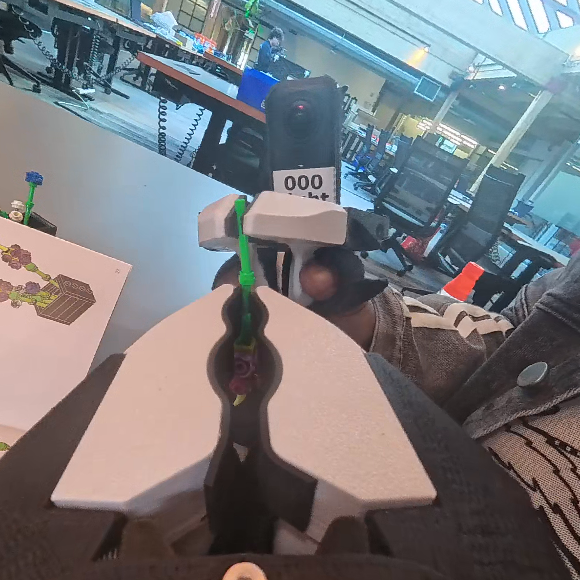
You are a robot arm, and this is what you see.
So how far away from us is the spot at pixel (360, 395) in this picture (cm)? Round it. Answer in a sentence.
The depth of the spot at pixel (360, 395) is 8 centimeters.
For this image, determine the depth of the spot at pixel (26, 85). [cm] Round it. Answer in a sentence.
The spot at pixel (26, 85) is at a depth of 329 centimeters.
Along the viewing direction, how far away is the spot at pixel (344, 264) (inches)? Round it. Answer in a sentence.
The distance from the camera to the spot at pixel (344, 264) is 7 inches.
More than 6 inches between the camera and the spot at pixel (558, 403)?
yes
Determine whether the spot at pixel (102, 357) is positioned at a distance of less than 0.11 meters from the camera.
no
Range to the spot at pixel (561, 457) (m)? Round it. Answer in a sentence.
The camera is separated from the spot at pixel (561, 457) by 0.19 meters.
